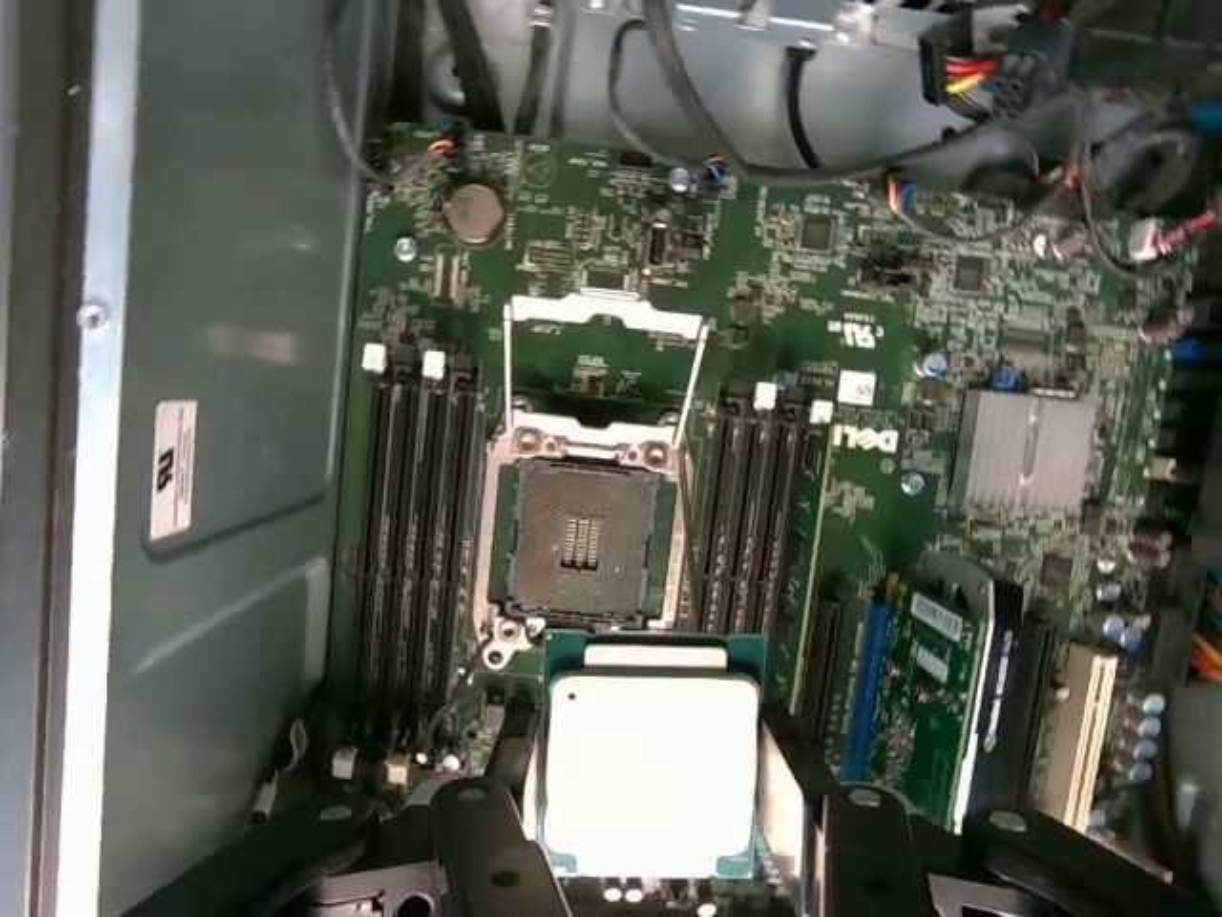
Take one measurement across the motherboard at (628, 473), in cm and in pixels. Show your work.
Real size: about 30.5 cm
Opposite edges: (343, 451), (1144, 515)
Apparent size = sqrt((1144 - 343)^2 + (515 - 451)^2) = 804 px
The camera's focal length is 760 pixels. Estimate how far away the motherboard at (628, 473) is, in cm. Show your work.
Depth = focal length * real size / apparent size = 760 * 30.5 / 804 = 28.8 cm
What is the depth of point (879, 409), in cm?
28.2
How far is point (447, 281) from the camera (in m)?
0.274
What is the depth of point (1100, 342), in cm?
28.1
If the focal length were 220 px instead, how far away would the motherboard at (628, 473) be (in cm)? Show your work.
Depth = focal length * real size / apparent size = 220 * 30.5 / 804 = 8.3 cm
